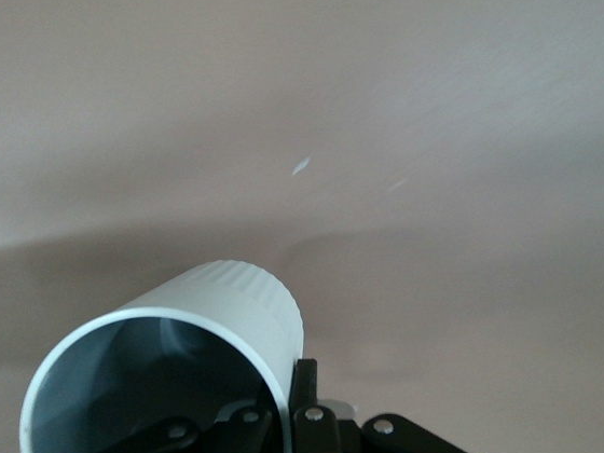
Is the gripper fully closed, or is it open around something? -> The gripper is not fully closed, as its fingers are parted with the wall of a white object between them.
Let me check the distance from the cup at <176, 384> to the point at <279, 195>. (Unit: centimetres) Digits only. -> 14.1
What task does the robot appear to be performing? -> Gripping a white cup-like object by its rim
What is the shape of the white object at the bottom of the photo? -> A hollow cylinder
Range to the cup at <176, 384>? (Unit: centimetres) Digits only. -> 19.5
